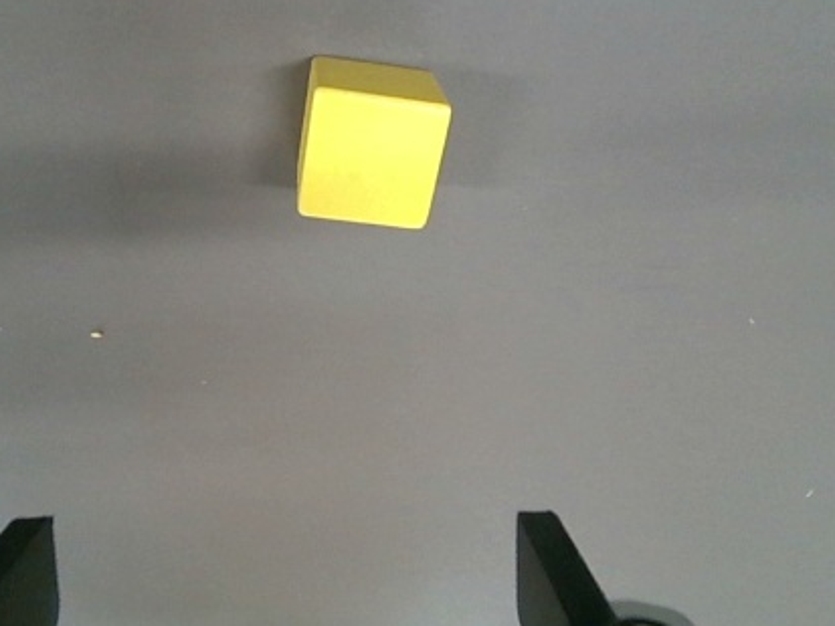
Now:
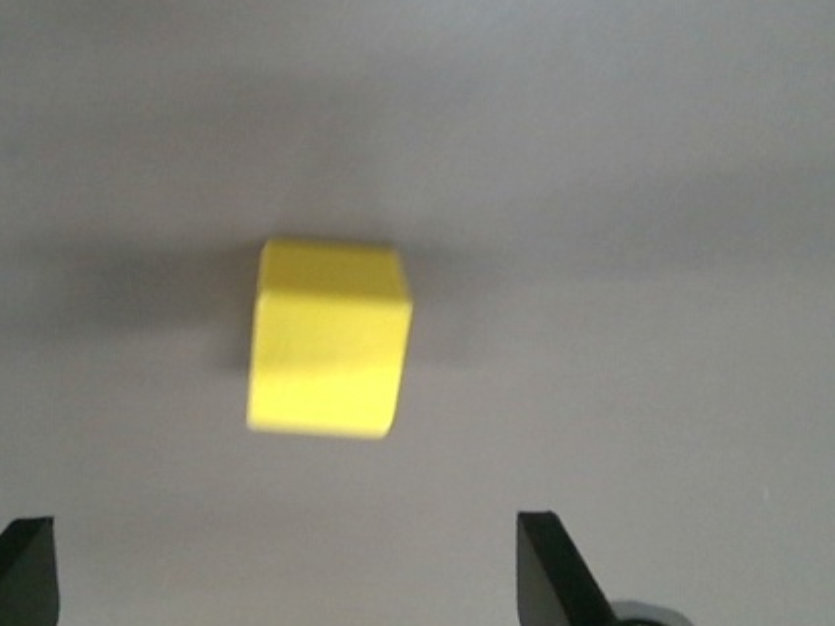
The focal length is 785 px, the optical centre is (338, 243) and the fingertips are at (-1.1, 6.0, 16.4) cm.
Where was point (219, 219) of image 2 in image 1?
[271, 34]
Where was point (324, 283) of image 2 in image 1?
[371, 86]
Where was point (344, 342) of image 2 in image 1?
[388, 138]
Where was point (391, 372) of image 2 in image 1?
[429, 168]
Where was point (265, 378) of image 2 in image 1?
[314, 168]
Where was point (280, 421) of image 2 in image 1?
[324, 210]
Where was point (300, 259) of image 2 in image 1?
[347, 67]
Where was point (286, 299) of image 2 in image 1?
[335, 97]
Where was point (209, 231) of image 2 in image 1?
[261, 46]
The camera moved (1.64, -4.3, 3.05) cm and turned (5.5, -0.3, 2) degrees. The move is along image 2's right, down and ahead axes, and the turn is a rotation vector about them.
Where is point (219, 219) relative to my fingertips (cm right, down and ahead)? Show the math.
Match in image 1: (271, 34)
Lens distortion: small
Corrected for the turn = (271, 34) rotated by (-5.5, 0.3, -2) degrees = (271, 115)
Disparity in y = 115 - 219 = -104 px
Pixels from centre = 115 - 243 = -128 px
Depth = (focal length · move down - pixels from centre · move ahead) / disparity = (785 · (-4.3) - (-128) · 3.05) / (-104) = (-3375.5 - (-390.4)) / (-104) = -2985.1 / (-104) = 28.7 cm
Right of the camera = (x - centre x) · depth / focal length = (219 - 338) · 28.7 / 785 = -4.4 cm
Down from the camera = (y - centre y) · depth / focal length = (219 - 243) · 28.7 / 785 = -0.9 cm
From the fingertips = (right, down, depth) - fingertips = (-4.4, -0.9, 28.7) - (-1.1, 6.0, 16.4) = (-3.3, -6.9, 12.3) cm
Would closing now pinch that exact spot? no
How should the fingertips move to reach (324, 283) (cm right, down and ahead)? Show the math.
Match in image 1: (371, 86)
Lens distortion: small
Corrected for the turn = (371, 86) rotated by (-5.5, 0.3, -2) degrees = (370, 162)
Disparity in y = 162 - 283 = -121 px
Pixels from centre = 162 - 243 = -81 px
Depth = (focal length · move down - pixels from centre · move ahead) / disparity = (785 · (-4.3) - (-81) · 3.05) / (-121) = (-3375.5 - (-247.05)) / (-121) = -3128.45 / (-121) = 25.9 cm
Right of the camera = (x - centre x) · depth / focal length = (324 - 338) · 25.9 / 785 = -0.5 cm
Down from the camera = (y - centre y) · depth / focal length = (283 - 243) · 25.9 / 785 = 1.3 cm
From the fingertips = (right, down, depth) - fingertips = (-0.5, 1.3, 25.9) - (-1.1, 6.0, 16.4) = (0.6, -4.7, 9.5) cm
Would closing now pinch that exact spot? no
